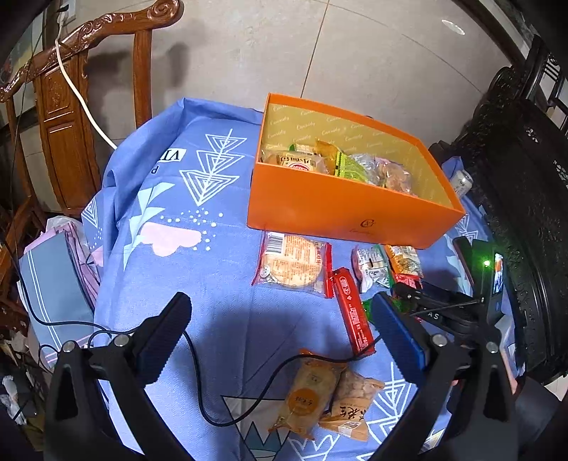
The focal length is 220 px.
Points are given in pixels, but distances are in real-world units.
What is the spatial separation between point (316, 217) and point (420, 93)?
48.6cm

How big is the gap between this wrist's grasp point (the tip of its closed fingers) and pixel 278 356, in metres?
0.136

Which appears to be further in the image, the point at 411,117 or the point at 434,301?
the point at 411,117

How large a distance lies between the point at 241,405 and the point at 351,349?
0.485ft

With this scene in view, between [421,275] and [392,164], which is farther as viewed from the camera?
[392,164]

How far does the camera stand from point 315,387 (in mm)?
185

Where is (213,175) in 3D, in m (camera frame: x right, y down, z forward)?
(-0.115, -0.100, 0.351)

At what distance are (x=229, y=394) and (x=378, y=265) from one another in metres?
0.257

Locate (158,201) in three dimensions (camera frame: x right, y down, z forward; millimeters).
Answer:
(-191, -50, 299)

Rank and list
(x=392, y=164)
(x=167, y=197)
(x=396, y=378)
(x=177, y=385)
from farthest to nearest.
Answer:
(x=392, y=164) → (x=167, y=197) → (x=396, y=378) → (x=177, y=385)

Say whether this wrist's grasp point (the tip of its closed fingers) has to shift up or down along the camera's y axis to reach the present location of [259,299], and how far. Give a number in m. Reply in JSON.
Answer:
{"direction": "down", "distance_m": 0.044}

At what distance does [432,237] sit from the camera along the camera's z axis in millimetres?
316

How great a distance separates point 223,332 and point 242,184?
230 millimetres

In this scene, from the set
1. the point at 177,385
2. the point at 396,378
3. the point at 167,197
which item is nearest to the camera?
the point at 177,385

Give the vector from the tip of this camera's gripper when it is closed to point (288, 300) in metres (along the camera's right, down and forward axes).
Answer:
(0.009, 0.047, 0.128)

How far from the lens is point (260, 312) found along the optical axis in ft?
0.798

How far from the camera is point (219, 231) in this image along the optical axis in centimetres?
29.4

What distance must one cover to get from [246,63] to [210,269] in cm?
43.4

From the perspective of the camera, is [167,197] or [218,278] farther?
[167,197]

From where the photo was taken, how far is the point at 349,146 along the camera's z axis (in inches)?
16.43

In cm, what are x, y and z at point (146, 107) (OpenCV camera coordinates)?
(-24.4, -22.9, 29.0)

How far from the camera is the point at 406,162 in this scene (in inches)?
16.65

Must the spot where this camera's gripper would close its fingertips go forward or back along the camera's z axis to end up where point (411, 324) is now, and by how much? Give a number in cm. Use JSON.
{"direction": "back", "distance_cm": 5.5}

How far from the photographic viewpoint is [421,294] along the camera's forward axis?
216 millimetres

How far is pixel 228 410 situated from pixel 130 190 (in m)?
0.384

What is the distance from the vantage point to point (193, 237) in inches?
11.02

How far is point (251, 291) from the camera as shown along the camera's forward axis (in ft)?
0.840
